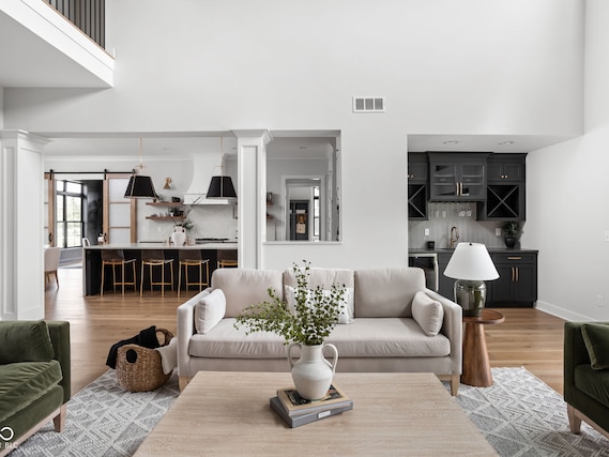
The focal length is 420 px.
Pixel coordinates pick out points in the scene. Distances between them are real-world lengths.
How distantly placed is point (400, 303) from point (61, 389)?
2.49m

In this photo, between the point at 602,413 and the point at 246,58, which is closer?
the point at 602,413

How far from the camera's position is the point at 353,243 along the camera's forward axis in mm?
4800

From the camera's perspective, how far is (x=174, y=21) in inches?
189

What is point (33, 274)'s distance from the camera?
504 centimetres

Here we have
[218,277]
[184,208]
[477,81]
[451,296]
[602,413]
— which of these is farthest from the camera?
[184,208]

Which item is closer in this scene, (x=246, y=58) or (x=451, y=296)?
(x=246, y=58)

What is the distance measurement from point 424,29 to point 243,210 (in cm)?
293

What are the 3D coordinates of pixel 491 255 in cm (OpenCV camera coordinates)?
(263, 38, 581)

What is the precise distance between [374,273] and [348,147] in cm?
176

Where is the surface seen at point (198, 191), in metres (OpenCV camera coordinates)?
(-2.28, -0.81, 8.99)

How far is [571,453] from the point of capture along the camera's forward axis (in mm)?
2226

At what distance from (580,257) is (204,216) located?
7.04 metres

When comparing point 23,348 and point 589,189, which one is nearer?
point 23,348

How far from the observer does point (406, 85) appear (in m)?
4.75

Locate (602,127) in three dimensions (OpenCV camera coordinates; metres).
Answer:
(3.30, -1.11, 4.55)

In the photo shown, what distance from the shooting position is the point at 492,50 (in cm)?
474

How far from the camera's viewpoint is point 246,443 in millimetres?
1613

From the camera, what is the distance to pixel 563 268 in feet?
17.4

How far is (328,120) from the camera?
4773 millimetres

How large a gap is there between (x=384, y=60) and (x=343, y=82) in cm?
55

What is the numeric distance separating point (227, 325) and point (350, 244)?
6.59 ft

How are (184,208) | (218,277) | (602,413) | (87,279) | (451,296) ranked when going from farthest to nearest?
(184,208), (87,279), (451,296), (218,277), (602,413)
